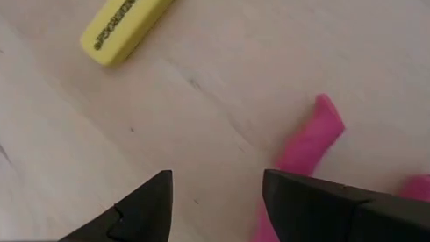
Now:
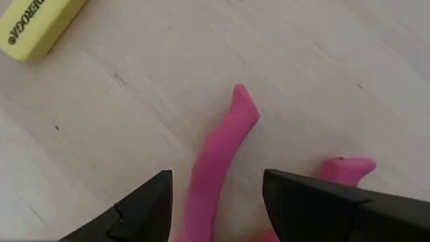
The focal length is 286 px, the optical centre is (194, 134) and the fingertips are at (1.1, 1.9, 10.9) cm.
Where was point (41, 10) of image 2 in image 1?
[125, 18]
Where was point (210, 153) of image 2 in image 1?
[286, 161]
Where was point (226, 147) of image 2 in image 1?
[306, 157]
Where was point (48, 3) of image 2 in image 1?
[132, 11]
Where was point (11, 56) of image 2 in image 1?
[96, 61]
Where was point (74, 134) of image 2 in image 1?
[147, 136]
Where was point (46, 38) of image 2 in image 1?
[128, 44]
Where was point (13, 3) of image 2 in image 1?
[100, 12]
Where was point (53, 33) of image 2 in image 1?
[135, 40]
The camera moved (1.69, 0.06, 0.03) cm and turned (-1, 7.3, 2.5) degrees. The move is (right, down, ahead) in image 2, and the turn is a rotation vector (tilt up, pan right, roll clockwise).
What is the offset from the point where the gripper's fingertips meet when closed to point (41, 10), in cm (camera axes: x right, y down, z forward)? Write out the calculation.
Same point in image 1: (125, 18)
Lens distortion: small
With the camera's turn undone = (125, 18) rotated by (1, -7.3, -2.5) degrees = (79, 11)
Shift in x = 79 - 41 = 38 px
Pixels from centre = 79 - 194 = -115 px
Depth = (focal length * move right - pixels from centre * move ahead) / shift = (286 * 1.69 - (-115) * 0.03) / 38 = (483.34 - (-3.45)) / 38 = 486.79 / 38 = 12.8 cm
Right of the camera: about -6.9 cm
Down from the camera: about -5.7 cm
Offset = (right, down, depth) - fingertips = (-6.9, -5.7, 12.8) - (1.1, 1.9, 10.9) = (-8.0, -7.6, 1.9) cm
Between the fingers? no
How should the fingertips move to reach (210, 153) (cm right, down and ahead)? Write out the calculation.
Same point in image 1: (286, 161)
Lens distortion: small
With the camera's turn undone = (286, 161) rotated by (1, -7.3, -2.5) degrees = (248, 152)
Shift in x = 248 - 210 = 38 px
Pixels from centre = 248 - 194 = 54 px
Depth = (focal length * move right - pixels from centre * move ahead) / shift = (286 * 1.69 - 54 * 0.03) / 38 = (483.34 - 1.62) / 38 = 481.72 / 38 = 12.7 cm
Right of the camera = (x - centre x) * depth / focal length = (210 - 194) * 12.7 / 286 = 0.7 cm
Down from the camera = (y - centre y) * depth / focal length = (153 - 134) * 12.7 / 286 = 0.8 cm
Offset = (right, down, depth) - fingertips = (0.7, 0.8, 12.7) - (1.1, 1.9, 10.9) = (-0.4, -1.1, 1.8) cm
Between the fingers? no
